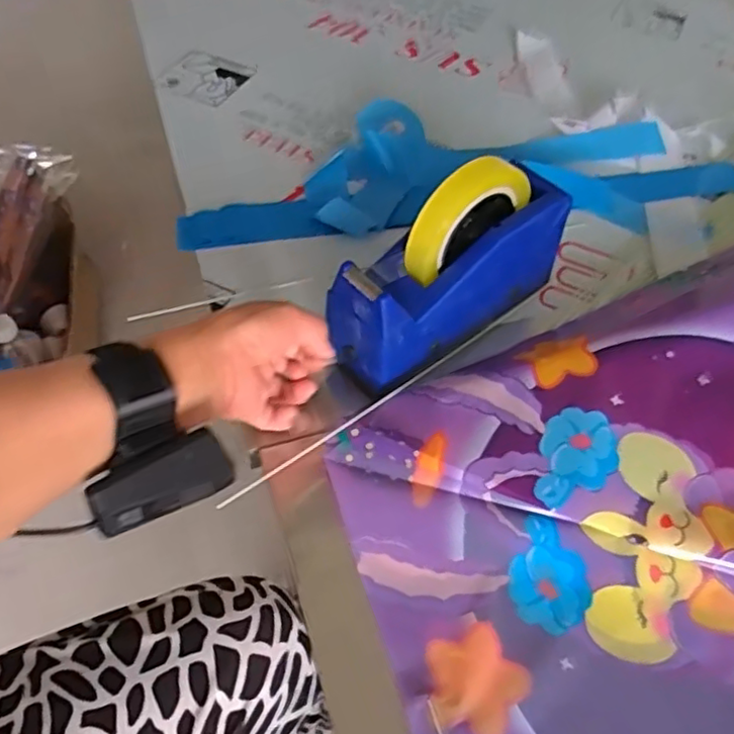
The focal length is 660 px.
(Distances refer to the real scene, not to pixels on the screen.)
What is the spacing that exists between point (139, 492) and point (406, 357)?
0.226m

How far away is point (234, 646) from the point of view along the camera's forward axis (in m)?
0.358

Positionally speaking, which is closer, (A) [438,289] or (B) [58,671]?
(B) [58,671]

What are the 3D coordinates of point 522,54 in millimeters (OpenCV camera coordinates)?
(191, -385, 806)

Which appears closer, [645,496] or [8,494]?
[8,494]

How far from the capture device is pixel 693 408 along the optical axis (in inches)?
18.35

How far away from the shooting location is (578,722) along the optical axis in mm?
376

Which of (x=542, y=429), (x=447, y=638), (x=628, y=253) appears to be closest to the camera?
(x=447, y=638)

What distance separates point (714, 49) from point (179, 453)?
853 mm

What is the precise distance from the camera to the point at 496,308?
0.532 meters

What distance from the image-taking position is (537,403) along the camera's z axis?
0.462m

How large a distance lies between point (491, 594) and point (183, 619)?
0.618ft

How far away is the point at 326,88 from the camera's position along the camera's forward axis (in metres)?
0.763

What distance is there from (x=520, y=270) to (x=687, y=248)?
194 mm

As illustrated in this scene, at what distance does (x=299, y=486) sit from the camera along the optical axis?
0.567 m

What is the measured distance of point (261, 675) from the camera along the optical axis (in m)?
0.358

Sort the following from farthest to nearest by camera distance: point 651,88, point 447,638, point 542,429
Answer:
point 651,88, point 542,429, point 447,638

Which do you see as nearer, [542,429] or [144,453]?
[144,453]

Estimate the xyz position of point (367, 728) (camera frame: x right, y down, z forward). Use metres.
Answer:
(0.001, 0.380, 0.689)

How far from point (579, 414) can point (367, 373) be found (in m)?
0.154

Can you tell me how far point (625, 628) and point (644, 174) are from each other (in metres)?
0.470

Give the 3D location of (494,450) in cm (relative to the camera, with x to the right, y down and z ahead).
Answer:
(8.7, 5.7, 44.7)

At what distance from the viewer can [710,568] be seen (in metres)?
0.423
